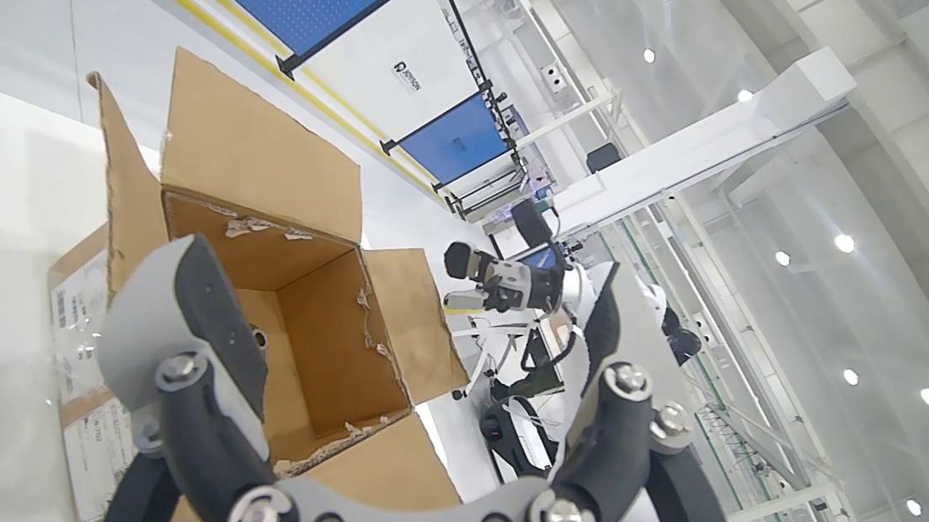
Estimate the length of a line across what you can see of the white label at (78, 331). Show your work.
Real size ≈ 10.3 cm
Edge pixels: (78, 269), (78, 396)
Size in the image = 396 - 269 = 127 px
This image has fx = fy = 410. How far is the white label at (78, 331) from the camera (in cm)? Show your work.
Distance from the camera = focal length * real size / size in the image = 410 * 10.3 / 127 = 33.3 cm
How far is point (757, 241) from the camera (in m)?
6.565
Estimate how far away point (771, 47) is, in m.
5.297
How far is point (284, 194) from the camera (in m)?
0.434
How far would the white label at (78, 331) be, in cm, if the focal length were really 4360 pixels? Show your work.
Distance from the camera = focal length * real size / size in the image = 4360 * 10.3 / 127 = 353.6 cm
